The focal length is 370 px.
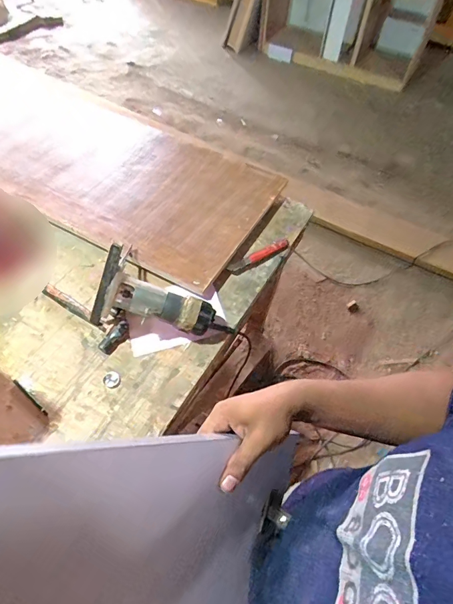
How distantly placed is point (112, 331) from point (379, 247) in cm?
187.1

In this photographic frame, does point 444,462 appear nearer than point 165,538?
Yes

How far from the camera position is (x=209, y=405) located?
1329 mm

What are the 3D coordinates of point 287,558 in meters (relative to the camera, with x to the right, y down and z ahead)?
(0.064, 0.270, 0.392)

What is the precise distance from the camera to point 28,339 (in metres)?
0.81

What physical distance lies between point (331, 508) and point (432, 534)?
0.472ft

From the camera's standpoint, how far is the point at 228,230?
100.6cm

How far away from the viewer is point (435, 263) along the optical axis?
82.92 inches

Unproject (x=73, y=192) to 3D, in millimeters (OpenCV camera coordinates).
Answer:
(-437, -313, 1061)

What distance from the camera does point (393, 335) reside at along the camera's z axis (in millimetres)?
1793

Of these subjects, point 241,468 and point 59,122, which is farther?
point 59,122

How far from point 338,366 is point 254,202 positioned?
1.00m

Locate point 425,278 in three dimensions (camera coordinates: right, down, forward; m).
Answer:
(1.129, -0.134, 2.105)

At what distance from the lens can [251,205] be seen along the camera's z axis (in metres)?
1.07

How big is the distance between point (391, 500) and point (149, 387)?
1.798 feet

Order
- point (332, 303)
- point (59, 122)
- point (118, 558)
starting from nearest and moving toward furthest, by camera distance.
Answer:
1. point (118, 558)
2. point (59, 122)
3. point (332, 303)

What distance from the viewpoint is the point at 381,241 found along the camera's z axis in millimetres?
2186

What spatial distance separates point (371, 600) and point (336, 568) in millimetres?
57

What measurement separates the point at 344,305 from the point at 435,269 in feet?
2.08

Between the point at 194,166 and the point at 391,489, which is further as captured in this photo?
the point at 194,166

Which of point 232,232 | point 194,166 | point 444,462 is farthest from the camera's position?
point 194,166

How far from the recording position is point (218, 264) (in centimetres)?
93.1

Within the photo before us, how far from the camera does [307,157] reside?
2552 mm
